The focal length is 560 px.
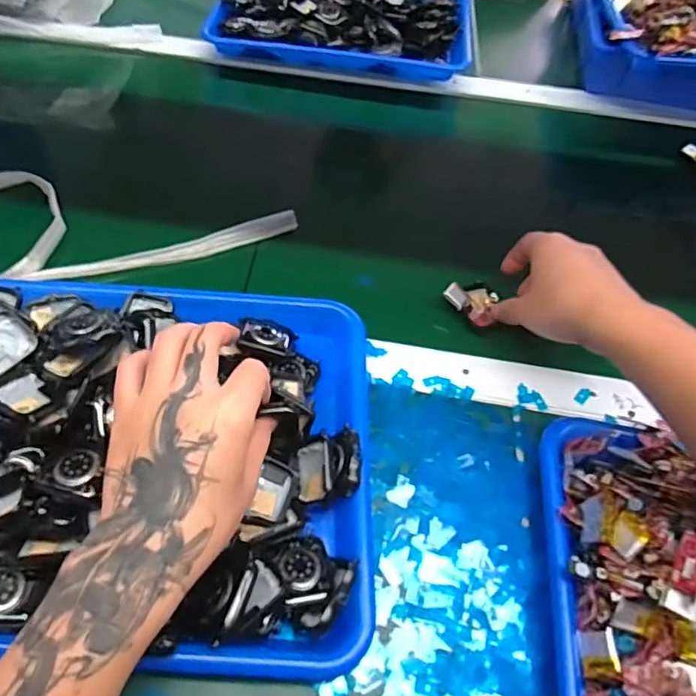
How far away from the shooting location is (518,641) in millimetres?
355

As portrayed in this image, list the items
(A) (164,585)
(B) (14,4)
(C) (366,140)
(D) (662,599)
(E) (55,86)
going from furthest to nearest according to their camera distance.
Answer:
(C) (366,140) > (E) (55,86) > (B) (14,4) > (D) (662,599) > (A) (164,585)

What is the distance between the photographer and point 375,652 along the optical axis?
1.125 feet

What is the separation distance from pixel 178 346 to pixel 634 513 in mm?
276

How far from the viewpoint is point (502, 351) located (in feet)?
1.56

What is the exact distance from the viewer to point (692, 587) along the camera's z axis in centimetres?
32.0

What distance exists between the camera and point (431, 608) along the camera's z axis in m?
0.36

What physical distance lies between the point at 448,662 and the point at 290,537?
0.369ft

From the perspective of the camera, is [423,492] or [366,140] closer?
[423,492]

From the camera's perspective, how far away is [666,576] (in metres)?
0.33

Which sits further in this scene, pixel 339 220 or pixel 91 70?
pixel 339 220

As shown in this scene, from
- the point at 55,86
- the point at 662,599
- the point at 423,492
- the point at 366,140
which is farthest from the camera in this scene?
the point at 366,140

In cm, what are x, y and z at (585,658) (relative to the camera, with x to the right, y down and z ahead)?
(12.6, 16.6, 33.1)

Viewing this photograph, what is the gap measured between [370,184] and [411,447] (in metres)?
0.96

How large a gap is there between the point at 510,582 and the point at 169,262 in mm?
352

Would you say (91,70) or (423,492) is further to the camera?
(91,70)

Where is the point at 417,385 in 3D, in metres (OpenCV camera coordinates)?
(0.051, 0.027, 0.442)

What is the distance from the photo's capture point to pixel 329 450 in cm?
37.2

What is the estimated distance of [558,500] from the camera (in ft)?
1.24

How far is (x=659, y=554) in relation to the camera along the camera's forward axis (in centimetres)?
33.7

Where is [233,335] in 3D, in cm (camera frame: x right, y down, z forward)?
(-7.0, -0.8, 33.6)

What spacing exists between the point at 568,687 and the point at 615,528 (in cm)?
8.7

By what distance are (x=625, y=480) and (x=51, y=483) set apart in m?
0.34
